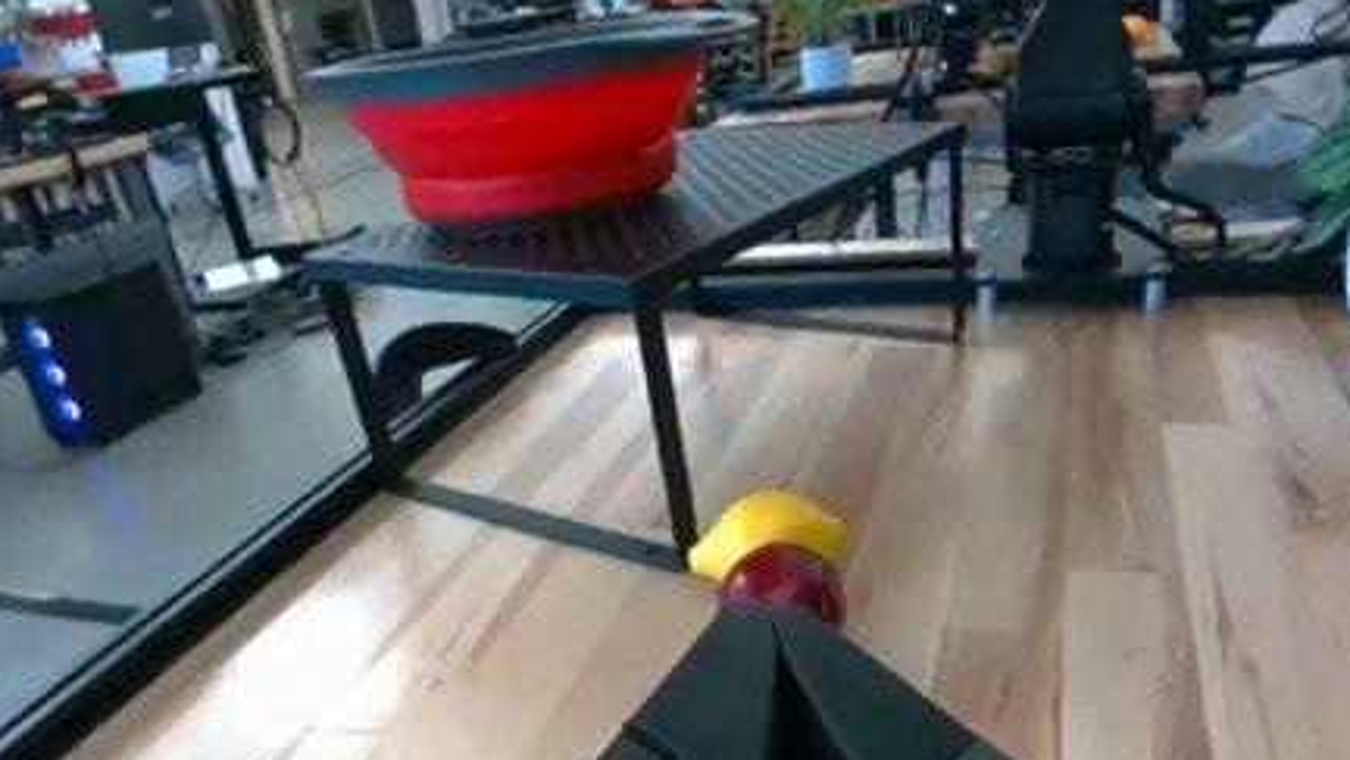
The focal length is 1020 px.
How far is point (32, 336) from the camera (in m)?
3.095
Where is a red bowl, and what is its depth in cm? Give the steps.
Position in the image: (517, 123)
Edges: (527, 37), (552, 216)
Size in the image = sqrt((552 - 527)**2 + (216 - 37)**2) = 181 px
Real size ~ 8.2 cm
Distance from the camera = focal length * real size / size in the image = 1020 * 8.2 / 181 = 46.2 cm
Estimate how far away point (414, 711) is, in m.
0.391
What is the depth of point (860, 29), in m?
2.243
